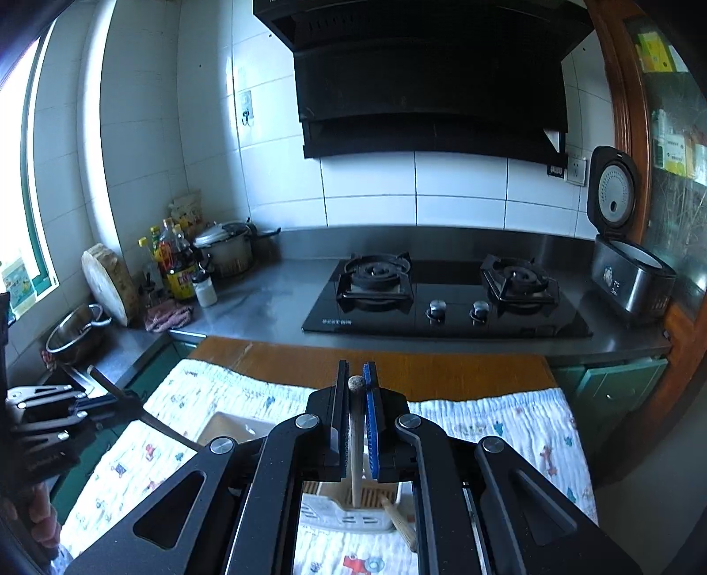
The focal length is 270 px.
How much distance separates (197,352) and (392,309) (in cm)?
49.8

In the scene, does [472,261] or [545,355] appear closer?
[545,355]

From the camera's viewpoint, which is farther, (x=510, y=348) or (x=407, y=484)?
(x=510, y=348)

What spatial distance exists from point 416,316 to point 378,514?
503 millimetres

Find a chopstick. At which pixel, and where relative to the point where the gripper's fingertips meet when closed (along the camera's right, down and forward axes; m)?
(356, 451), offset (0.001, 0.032, -0.018)

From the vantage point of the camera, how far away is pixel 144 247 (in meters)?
0.760

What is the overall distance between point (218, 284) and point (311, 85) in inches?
30.16

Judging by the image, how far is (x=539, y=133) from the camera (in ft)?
1.998

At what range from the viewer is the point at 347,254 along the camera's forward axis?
1.009 meters

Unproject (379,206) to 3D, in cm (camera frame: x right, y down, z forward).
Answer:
(9.7, -33.6, 92.5)

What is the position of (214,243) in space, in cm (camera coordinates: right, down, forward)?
(-48.5, -20.5, 86.0)

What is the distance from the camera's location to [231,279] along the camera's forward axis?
94.6 cm

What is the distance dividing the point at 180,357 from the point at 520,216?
1.257 meters

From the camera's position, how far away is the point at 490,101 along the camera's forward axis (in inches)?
22.75

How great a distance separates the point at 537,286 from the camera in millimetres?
637

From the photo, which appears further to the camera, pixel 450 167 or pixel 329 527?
pixel 450 167

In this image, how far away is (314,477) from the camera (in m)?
0.068

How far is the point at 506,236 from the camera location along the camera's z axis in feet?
2.784
